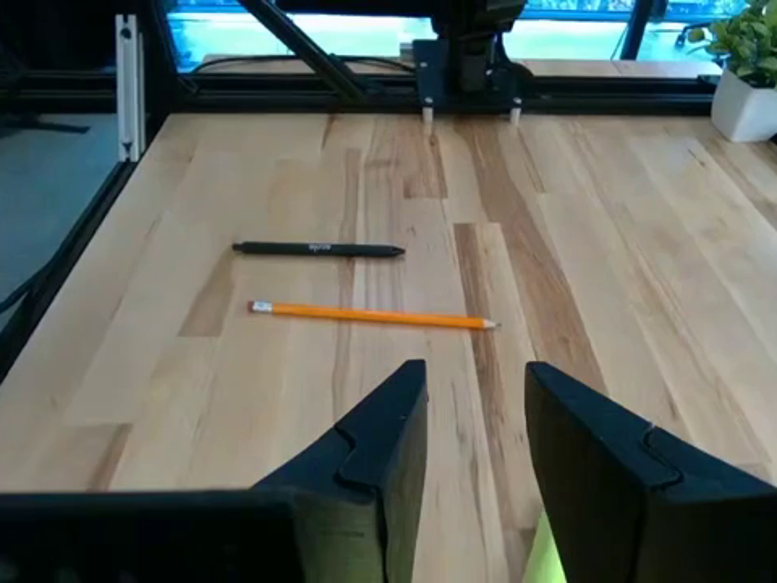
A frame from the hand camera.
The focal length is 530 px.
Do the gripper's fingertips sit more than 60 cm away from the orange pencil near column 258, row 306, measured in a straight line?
no
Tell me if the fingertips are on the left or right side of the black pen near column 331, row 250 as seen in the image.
right
